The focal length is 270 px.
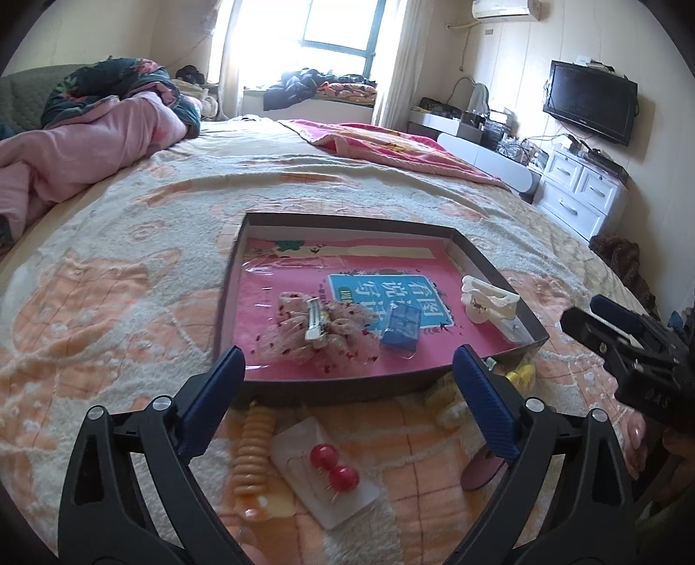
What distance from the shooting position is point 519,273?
1.255 ft

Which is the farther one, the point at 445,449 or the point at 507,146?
the point at 507,146

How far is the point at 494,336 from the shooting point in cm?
25.4

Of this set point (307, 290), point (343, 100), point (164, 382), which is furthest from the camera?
point (343, 100)

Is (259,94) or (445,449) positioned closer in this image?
(445,449)

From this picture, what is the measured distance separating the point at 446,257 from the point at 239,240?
0.935ft

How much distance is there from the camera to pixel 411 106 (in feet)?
8.193

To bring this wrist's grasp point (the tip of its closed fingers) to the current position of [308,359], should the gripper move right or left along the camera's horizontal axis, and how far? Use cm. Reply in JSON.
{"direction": "left", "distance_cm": 2.7}

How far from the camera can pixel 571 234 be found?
673mm

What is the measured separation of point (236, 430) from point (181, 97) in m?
1.308

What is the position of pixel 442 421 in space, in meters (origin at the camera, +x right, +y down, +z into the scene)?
(0.067, 0.101, 0.160)

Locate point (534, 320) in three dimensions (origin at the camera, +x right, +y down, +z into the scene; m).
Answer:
(0.203, 0.047, 0.236)

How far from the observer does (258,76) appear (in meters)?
2.148

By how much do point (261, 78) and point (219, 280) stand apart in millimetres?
2966

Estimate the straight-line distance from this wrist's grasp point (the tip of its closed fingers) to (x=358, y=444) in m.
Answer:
0.075

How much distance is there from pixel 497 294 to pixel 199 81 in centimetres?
282.2

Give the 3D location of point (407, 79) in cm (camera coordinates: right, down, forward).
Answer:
(65.3, -211.6, 225.0)

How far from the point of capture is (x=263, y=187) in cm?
48.4

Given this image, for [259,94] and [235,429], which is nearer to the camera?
[235,429]

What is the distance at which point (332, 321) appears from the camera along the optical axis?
0.658ft

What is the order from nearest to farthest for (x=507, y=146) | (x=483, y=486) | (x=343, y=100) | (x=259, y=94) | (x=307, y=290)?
(x=483, y=486) → (x=307, y=290) → (x=507, y=146) → (x=259, y=94) → (x=343, y=100)

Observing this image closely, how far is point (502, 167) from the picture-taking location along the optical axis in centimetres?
156.8

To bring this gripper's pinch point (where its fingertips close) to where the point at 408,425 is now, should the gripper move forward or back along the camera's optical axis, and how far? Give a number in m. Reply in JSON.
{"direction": "forward", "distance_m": 0.033}

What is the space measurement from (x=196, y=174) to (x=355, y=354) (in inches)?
21.83

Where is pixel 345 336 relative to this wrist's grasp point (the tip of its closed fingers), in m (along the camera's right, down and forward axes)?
(-0.001, 0.008, 0.060)

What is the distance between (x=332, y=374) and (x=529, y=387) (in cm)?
16.5

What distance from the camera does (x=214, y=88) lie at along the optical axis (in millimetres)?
1742
